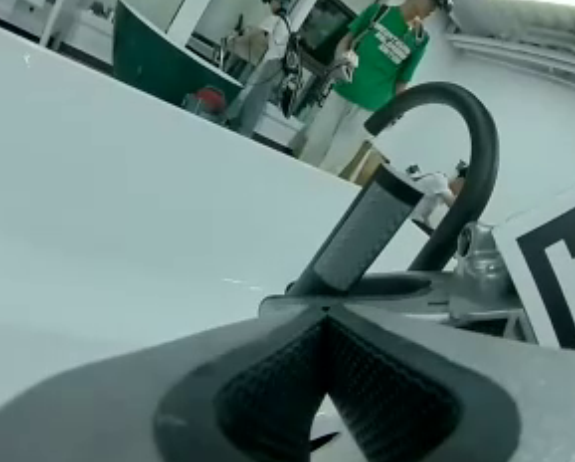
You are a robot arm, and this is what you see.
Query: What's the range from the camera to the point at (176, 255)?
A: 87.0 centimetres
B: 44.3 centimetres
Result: A
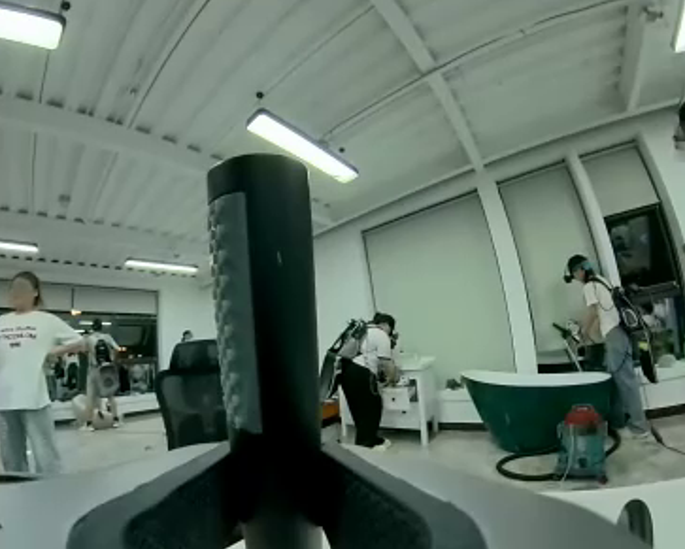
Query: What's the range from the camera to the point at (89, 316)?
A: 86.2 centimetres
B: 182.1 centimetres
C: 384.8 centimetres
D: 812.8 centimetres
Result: C
